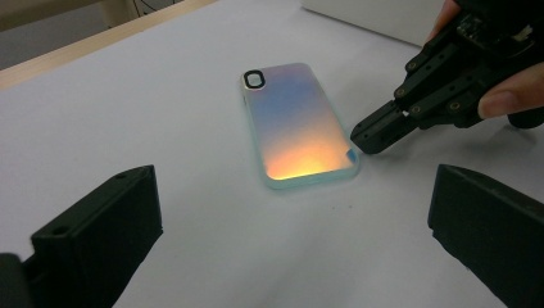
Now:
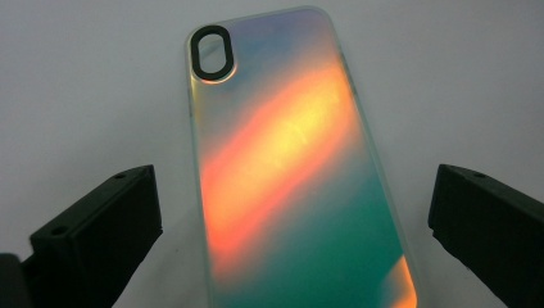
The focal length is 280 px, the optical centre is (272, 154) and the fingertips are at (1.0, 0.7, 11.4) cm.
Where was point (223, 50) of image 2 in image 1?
[260, 79]
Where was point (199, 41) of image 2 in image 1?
[248, 76]
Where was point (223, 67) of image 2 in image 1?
[260, 84]
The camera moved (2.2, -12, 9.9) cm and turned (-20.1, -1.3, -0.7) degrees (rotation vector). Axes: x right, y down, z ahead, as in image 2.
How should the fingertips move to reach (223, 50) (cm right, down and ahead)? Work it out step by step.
Match in image 1: (260, 79)
Lens distortion: small
Without the rotation = (260, 79) rotated by (20.1, 1.3, 0.7) degrees = (267, -43)
Disparity in y = -43 - 50 = -93 px
Pixels from centre = -43 - 154 = -197 px
Depth = (focal length · move down - pixels from centre · move ahead) / disparity = (280 · (-12) - (-197) · 9.9) / (-93) = (-3360 - (-1950.3)) / (-93) = -1409.7 / (-93) = 15.2 cm
Right of the camera = (x - centre x) · depth / focal length = (223 - 272) · 15.2 / 280 = -2.7 cm
Down from the camera = (y - centre y) · depth / focal length = (50 - 154) · 15.2 / 280 = -5.6 cm
From the fingertips = (right, down, depth) - fingertips = (-2.7, -5.6, 15.2) - (1.0, 0.7, 11.4) = (-3.7, -6.3, 3.8) cm
Between the fingers? no
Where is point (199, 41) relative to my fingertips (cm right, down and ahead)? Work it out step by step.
Match in image 1: (248, 76)
Lens distortion: small
Without the rotation = (248, 76) rotated by (20.1, 1.3, 0.7) degrees = (252, -47)
Disparity in y = -47 - 41 = -88 px
Pixels from centre = -47 - 154 = -201 px
Depth = (focal length · move down - pixels from centre · move ahead) / disparity = (280 · (-12) - (-201) · 9.9) / (-88) = (-3360 - (-1989.9)) / (-88) = -1370.1 / (-88) = 15.6 cm
Right of the camera = (x - centre x) · depth / focal length = (199 - 272) · 15.6 / 280 = -4.1 cm
Down from the camera = (y - centre y) · depth / focal length = (41 - 154) · 15.6 / 280 = -6.3 cm
From the fingertips = (right, down, depth) - fingertips = (-4.1, -6.3, 15.6) - (1.0, 0.7, 11.4) = (-5.1, -7.0, 4.2) cm
Between the fingers? no
